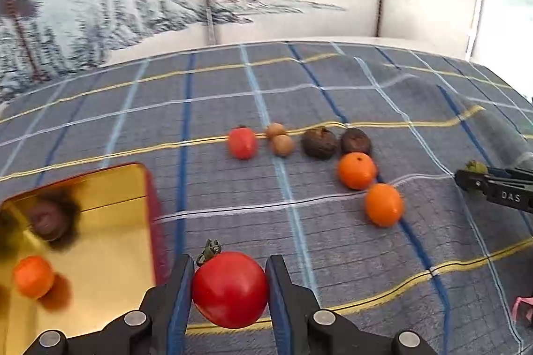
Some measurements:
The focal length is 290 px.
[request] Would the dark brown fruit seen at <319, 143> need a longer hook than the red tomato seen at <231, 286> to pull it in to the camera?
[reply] yes
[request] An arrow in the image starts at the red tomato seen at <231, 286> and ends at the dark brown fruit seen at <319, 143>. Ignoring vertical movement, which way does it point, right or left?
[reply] right
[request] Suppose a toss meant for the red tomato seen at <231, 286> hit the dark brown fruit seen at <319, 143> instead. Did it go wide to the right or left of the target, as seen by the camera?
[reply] right
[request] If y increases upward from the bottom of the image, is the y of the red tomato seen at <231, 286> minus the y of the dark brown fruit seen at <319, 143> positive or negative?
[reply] negative
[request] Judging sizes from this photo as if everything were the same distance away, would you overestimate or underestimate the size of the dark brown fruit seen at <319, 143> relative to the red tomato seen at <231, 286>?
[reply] underestimate
